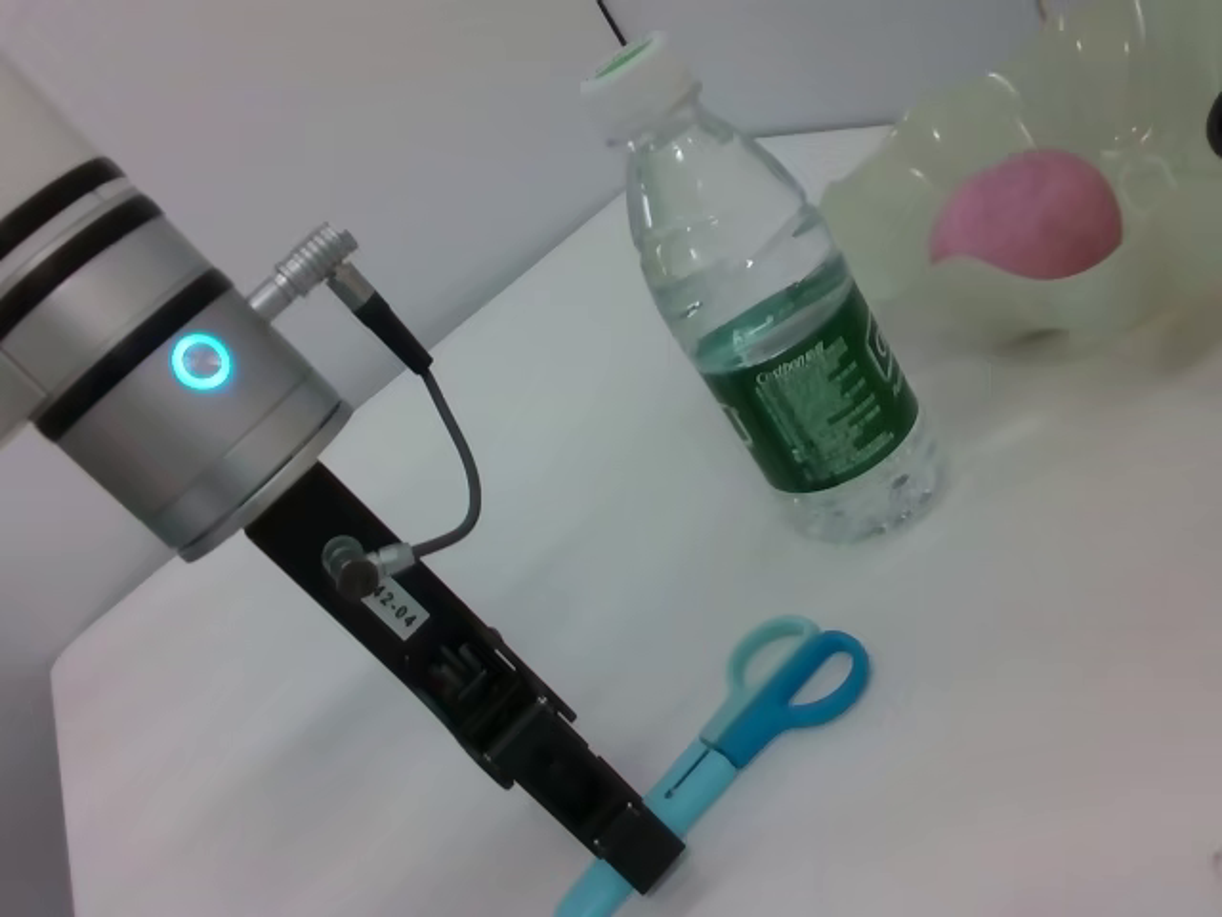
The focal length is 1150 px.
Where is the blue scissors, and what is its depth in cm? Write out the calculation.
Position in the image: (764, 709)
Endpoints: (666, 773), (845, 636)
Size in pixels = sqrt((845 - 666)**2 + (773 - 636)**2) = 225 px
Real size ~ 7.1 cm
Distance = focal length * real size / size in pixels = 1150 * 7.1 / 225 = 36.3 cm
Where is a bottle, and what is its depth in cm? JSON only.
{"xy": [802, 365], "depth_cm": 36.4}
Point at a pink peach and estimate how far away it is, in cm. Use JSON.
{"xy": [1022, 207], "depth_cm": 41.8}
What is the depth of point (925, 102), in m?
0.545
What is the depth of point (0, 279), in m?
0.255
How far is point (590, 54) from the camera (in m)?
0.886
